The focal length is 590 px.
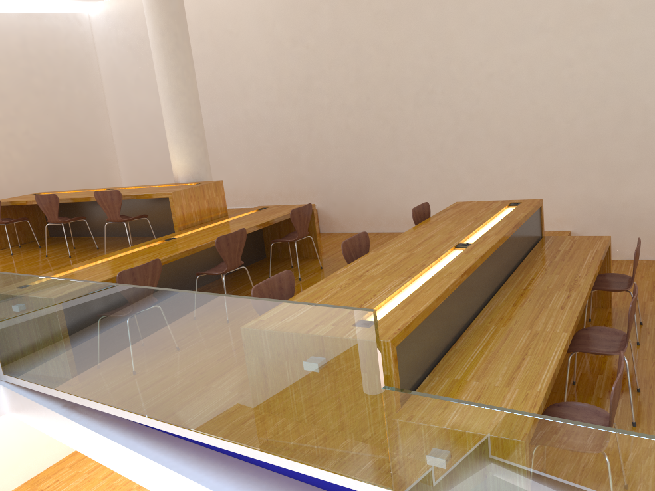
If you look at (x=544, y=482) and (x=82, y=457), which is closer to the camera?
(x=544, y=482)

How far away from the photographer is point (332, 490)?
2968 mm

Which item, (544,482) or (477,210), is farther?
(477,210)

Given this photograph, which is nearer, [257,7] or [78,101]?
[257,7]

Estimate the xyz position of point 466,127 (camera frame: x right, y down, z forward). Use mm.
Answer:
(1558, -1319, 6606)

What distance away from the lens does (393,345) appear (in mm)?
2398

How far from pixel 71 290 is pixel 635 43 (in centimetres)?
539

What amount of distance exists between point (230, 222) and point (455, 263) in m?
3.02

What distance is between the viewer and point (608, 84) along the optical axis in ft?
19.0

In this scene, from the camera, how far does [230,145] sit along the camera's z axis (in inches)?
328

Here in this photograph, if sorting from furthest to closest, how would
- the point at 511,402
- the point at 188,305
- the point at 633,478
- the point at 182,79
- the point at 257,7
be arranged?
1. the point at 257,7
2. the point at 182,79
3. the point at 188,305
4. the point at 511,402
5. the point at 633,478

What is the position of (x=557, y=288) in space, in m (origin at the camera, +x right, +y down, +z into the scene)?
(1.44, 0.27, 3.69)

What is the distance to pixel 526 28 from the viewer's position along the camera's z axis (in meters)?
6.05

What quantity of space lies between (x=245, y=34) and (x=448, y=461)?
679 centimetres

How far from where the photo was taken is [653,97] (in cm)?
564

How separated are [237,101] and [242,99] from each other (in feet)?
0.27

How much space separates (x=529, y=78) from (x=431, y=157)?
1.36 meters

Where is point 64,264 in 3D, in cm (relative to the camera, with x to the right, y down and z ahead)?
(-267, 19, 598)

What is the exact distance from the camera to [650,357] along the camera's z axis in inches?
155

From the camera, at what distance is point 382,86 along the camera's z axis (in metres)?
6.98

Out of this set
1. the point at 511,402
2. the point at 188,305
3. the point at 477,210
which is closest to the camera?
the point at 511,402

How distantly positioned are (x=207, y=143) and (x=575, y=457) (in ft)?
24.3

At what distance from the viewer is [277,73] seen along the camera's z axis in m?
7.65
